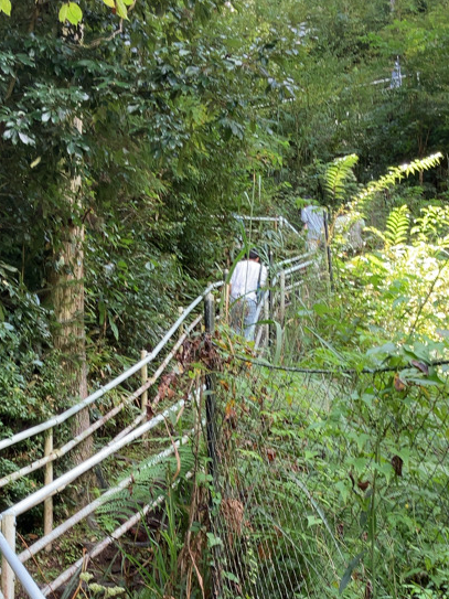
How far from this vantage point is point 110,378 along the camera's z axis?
28.2 feet

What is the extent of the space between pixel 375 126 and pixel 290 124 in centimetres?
233

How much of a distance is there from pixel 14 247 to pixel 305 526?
4.67 metres

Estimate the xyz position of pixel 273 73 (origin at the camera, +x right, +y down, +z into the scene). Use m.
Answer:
(0.46, -2.15, 8.95)

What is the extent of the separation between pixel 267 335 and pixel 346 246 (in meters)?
1.36

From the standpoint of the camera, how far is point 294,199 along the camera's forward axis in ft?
51.5

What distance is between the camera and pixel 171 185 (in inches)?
416

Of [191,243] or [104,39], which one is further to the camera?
[191,243]

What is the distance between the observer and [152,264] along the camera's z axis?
9.62m

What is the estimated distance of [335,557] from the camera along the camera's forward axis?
2996 mm

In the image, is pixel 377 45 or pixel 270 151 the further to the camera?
pixel 377 45

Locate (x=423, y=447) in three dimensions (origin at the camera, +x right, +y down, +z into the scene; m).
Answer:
(0.68, 0.51, 2.94)

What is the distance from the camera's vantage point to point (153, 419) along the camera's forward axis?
4.86 metres

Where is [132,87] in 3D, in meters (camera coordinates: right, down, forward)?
(-0.75, -1.67, 7.27)

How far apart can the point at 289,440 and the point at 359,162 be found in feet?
54.3

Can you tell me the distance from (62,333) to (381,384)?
5401 mm

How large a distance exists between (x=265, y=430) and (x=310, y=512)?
0.51 meters

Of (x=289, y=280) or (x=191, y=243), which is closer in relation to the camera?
(x=289, y=280)

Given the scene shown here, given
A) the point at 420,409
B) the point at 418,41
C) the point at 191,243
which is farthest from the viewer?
the point at 418,41

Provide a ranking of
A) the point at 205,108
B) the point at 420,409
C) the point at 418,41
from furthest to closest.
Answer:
1. the point at 418,41
2. the point at 205,108
3. the point at 420,409

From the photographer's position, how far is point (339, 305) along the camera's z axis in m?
4.84

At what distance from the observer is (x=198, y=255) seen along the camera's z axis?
1125 centimetres

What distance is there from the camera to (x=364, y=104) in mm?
19433
